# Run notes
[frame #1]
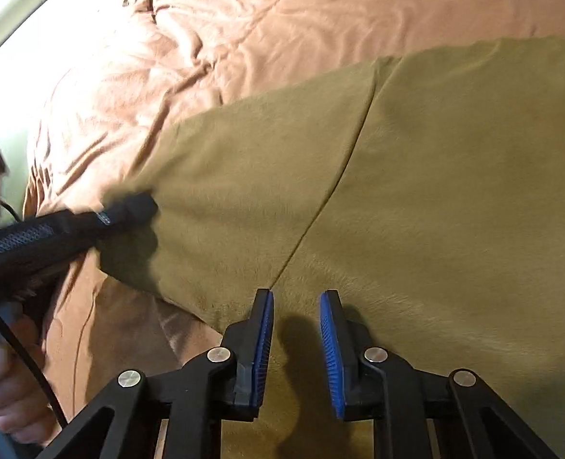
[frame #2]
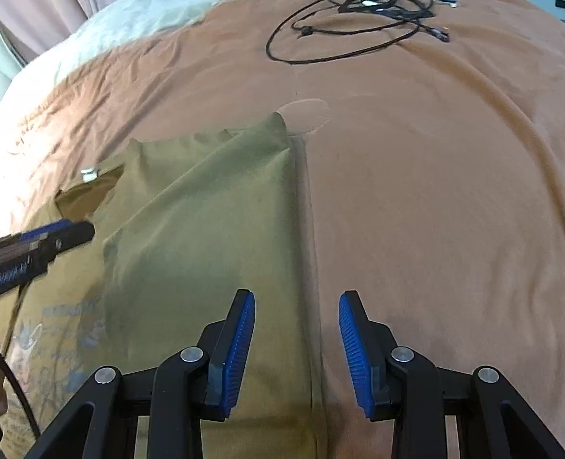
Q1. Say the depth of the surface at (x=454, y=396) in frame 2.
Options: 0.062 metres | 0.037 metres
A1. 0.062 metres

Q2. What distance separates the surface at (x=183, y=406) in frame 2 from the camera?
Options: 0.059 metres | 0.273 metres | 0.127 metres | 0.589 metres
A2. 0.059 metres

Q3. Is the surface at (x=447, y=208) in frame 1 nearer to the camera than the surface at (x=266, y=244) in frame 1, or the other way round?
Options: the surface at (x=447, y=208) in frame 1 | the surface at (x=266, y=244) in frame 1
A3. the surface at (x=447, y=208) in frame 1

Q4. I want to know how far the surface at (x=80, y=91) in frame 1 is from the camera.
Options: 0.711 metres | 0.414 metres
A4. 0.414 metres

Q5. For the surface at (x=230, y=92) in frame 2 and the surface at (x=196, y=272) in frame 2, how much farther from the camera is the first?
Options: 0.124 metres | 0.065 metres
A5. 0.124 metres

